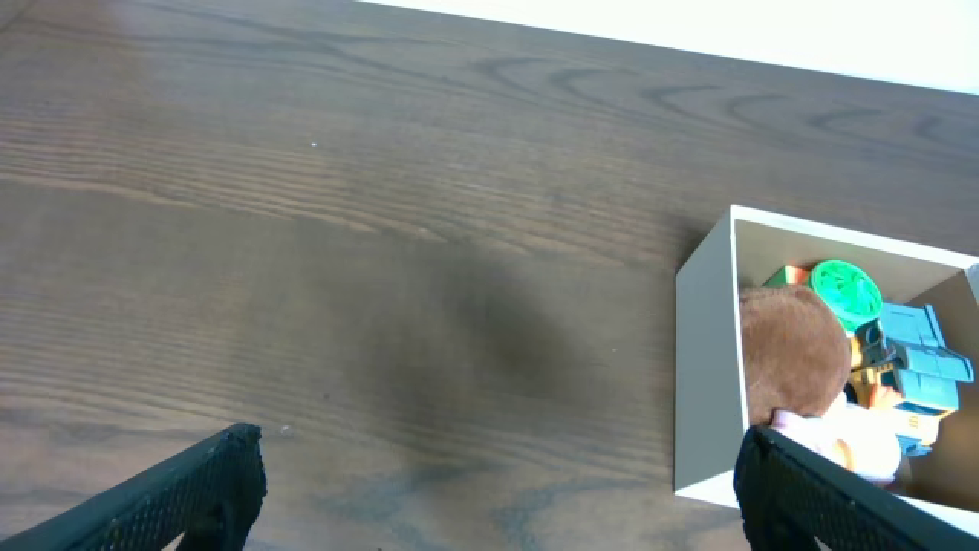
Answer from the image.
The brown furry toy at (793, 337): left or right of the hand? Hmm, right.
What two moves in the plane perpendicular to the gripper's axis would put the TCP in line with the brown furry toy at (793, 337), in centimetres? Go 19.0 cm to the right and 10.0 cm down.
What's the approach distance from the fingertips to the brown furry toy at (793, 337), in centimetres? 19.4 cm from the fingertips.
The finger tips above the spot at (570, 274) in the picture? No.
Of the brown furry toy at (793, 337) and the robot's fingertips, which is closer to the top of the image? The brown furry toy at (793, 337) is nearer the top of the image than the robot's fingertips.
